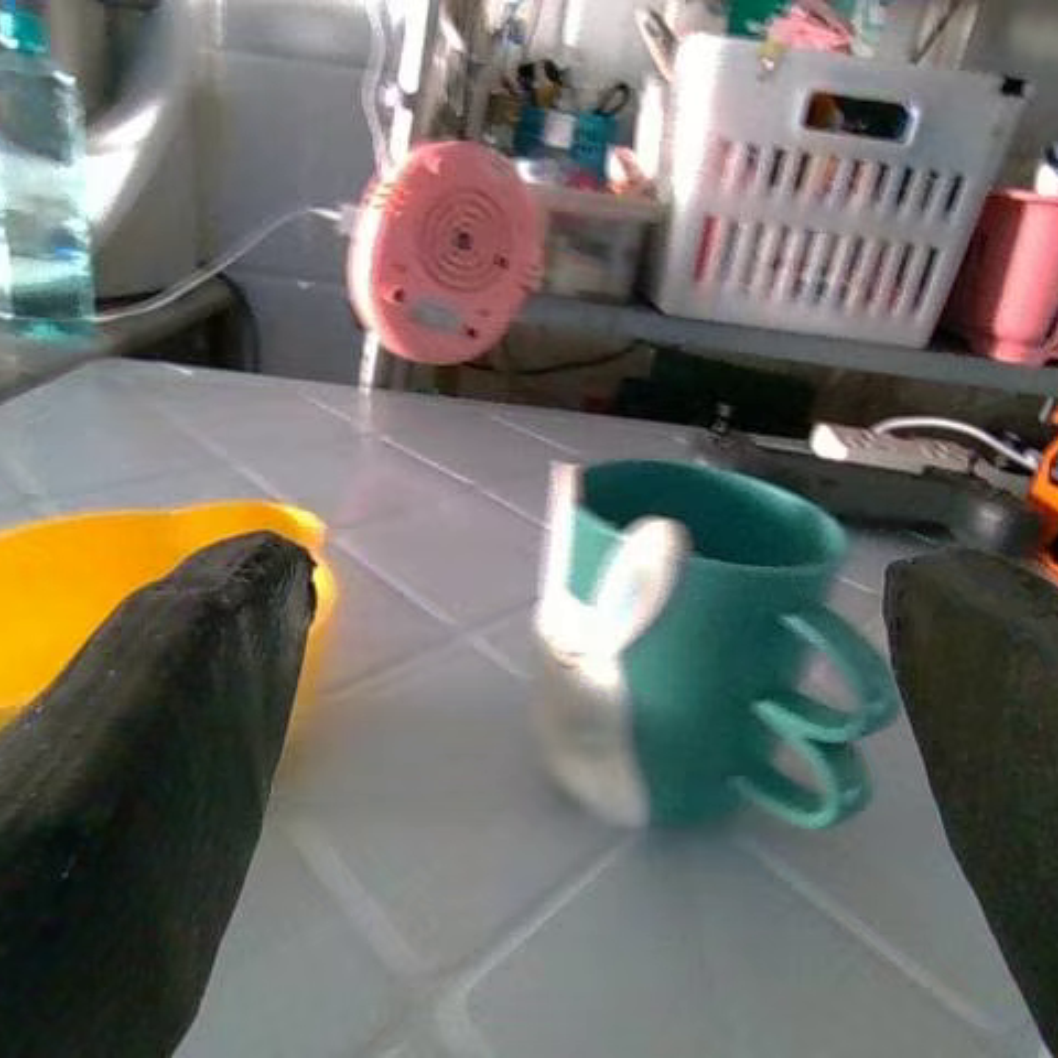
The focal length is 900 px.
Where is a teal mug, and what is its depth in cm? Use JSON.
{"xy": [682, 616], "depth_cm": 22.3}
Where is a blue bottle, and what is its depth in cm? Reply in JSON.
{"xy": [27, 109], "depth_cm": 63.5}
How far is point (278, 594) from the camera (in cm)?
8.8
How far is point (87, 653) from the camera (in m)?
0.070
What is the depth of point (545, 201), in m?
0.665
